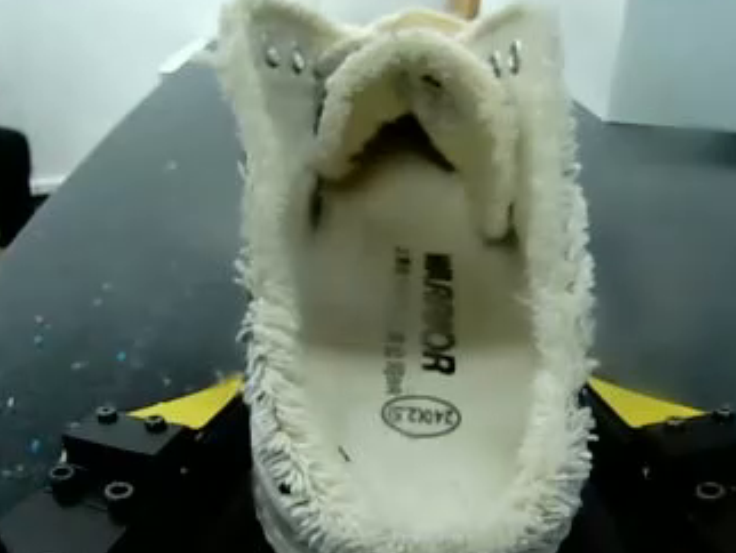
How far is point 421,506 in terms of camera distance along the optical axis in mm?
82

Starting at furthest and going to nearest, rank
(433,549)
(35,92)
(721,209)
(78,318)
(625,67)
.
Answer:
(35,92) → (625,67) → (721,209) → (78,318) → (433,549)

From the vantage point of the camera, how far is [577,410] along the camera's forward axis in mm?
80

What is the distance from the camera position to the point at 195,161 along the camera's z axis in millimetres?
269

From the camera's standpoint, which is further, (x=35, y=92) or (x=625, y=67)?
(x=35, y=92)

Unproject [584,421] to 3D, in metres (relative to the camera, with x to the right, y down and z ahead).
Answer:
(0.038, 0.027, 0.079)

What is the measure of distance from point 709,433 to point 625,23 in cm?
33.6

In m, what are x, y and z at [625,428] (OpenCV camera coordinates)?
(0.048, 0.030, 0.079)

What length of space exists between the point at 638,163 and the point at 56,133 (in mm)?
1879

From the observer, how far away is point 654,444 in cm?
6.8

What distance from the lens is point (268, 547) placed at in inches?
3.96

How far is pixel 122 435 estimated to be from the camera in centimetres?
7.5

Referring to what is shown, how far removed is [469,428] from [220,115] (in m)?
0.306

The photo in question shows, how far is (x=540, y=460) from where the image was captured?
0.076 m

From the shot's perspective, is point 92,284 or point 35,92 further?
point 35,92

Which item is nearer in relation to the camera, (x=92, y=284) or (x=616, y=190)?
(x=92, y=284)

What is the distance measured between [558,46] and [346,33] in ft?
0.282

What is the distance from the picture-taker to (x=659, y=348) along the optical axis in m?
0.148

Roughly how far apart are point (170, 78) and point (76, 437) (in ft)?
1.477

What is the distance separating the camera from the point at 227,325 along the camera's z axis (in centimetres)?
16.1

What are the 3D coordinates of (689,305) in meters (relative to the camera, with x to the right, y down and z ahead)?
(0.129, 0.015, 0.164)

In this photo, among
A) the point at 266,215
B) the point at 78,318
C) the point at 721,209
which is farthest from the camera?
the point at 721,209

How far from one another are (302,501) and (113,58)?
67.60 inches
